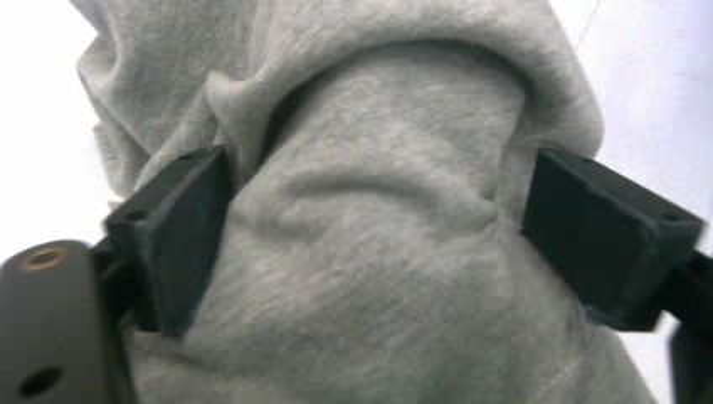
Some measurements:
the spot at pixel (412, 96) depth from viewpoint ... 7.3 cm
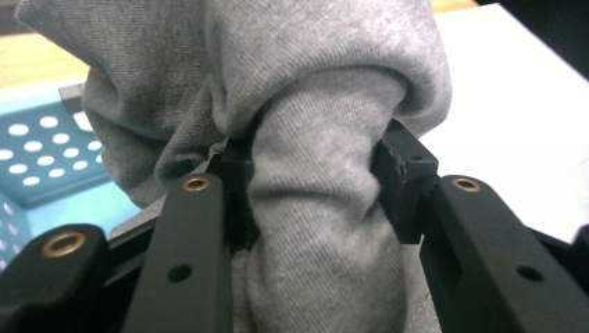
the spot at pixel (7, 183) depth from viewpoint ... 20.1 cm
